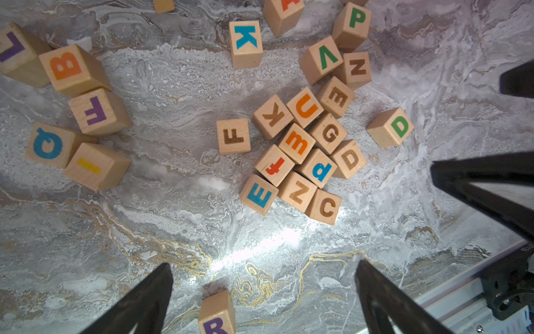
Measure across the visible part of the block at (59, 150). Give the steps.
Actual size ~ 3.1 cm
Opposite edges: (55, 166), (66, 128)
Size in pixels = sqrt((66 - 55)**2 + (166 - 128)**2) = 40 px
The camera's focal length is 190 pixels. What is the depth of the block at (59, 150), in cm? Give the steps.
Distance from the camera = focal length * actual size / size in pixels = 190 * 3.1 / 40 = 14.7 cm
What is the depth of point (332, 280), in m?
0.232
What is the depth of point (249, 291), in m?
0.215
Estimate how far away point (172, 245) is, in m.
0.200
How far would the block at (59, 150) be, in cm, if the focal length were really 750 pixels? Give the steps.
Distance from the camera = focal length * actual size / size in pixels = 750 * 3.1 / 40 = 58.1 cm
